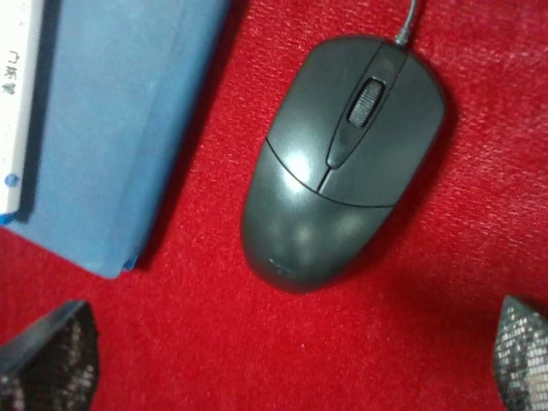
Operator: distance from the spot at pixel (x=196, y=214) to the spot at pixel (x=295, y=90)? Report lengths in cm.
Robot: The distance from the spot at pixel (x=196, y=214) to the spot at pixel (x=295, y=90) is 8.1 cm.
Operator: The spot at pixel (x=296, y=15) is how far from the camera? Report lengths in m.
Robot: In this image, the depth of the spot at pixel (x=296, y=15) is roughly 0.212 m.
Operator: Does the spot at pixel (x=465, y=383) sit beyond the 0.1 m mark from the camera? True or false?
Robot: True.
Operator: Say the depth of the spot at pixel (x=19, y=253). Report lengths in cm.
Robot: In camera coordinates, the spot at pixel (x=19, y=253) has a depth of 27.6 cm.
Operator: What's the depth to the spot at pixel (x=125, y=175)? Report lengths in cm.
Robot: In this image, the depth of the spot at pixel (x=125, y=175) is roughly 22.7 cm.
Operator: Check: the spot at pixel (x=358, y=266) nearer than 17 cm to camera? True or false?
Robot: False.
